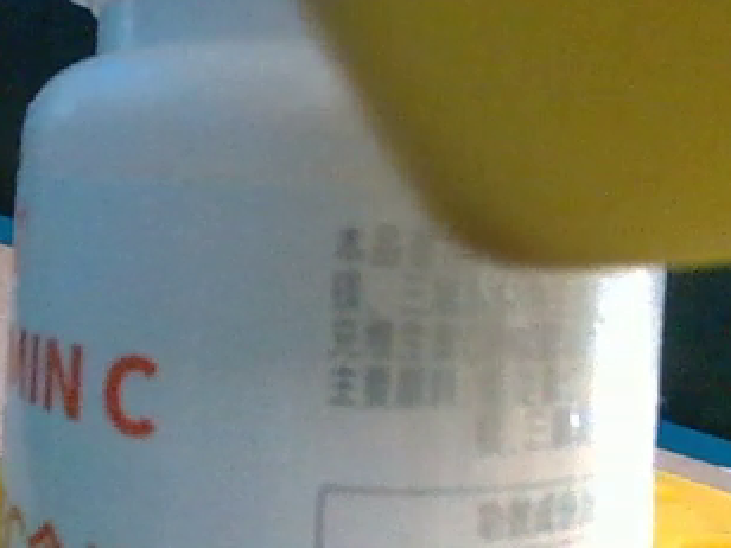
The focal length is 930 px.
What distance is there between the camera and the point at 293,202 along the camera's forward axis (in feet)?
0.17

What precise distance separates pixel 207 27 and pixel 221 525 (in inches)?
1.16

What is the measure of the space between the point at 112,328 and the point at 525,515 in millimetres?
26

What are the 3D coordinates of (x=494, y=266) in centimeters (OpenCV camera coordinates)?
(0.7, -0.1, 5.3)

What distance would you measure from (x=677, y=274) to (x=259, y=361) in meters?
0.68

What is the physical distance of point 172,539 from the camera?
54 mm

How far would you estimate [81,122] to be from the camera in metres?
0.06

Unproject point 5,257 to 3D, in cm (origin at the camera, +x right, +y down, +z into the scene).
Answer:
(-26.9, -1.2, 67.7)

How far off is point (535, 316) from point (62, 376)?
29mm

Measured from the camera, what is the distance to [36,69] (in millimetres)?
705

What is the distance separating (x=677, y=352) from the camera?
715 millimetres

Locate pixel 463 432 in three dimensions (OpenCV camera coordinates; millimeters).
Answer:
(5, 9, 54)

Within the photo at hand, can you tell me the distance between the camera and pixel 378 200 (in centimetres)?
5.1

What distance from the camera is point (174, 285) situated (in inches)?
2.07

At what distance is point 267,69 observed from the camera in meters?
0.05

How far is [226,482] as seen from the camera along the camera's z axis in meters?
0.05

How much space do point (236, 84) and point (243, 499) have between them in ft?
0.08
